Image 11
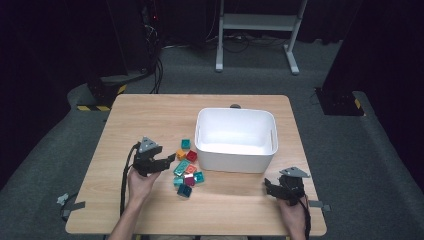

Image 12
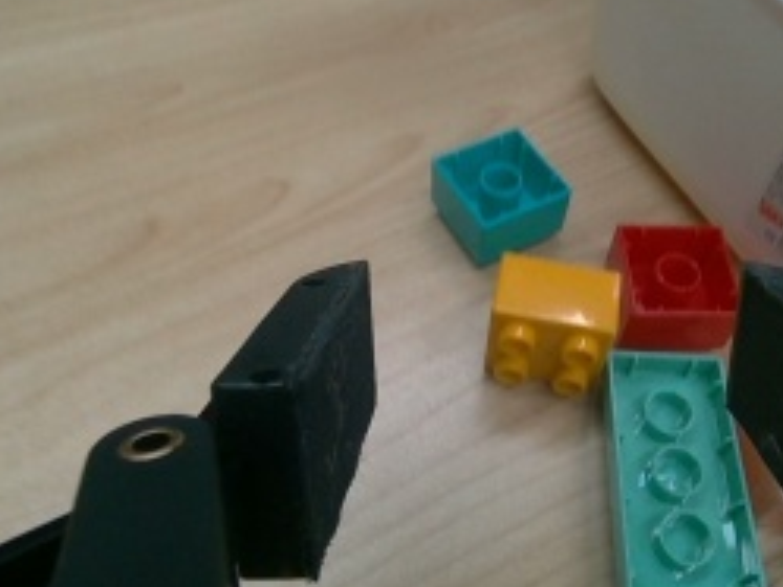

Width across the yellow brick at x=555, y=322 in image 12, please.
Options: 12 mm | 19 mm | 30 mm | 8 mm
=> 30 mm
